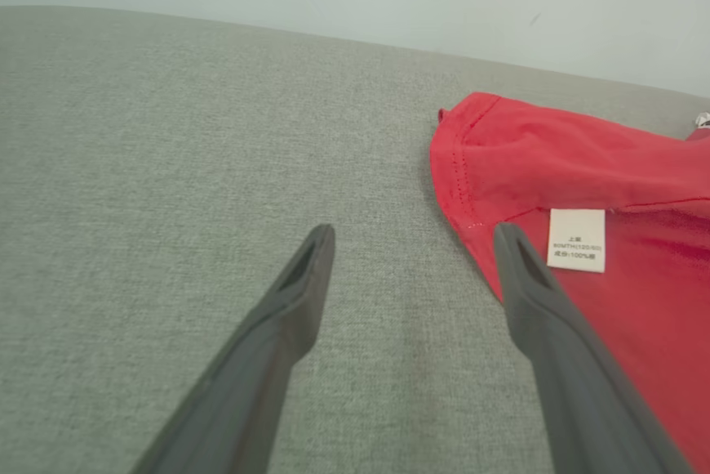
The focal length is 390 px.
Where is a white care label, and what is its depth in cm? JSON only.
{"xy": [575, 225], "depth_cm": 18.7}
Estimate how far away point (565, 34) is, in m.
0.525
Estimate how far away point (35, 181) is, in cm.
17.6
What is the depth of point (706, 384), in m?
0.157
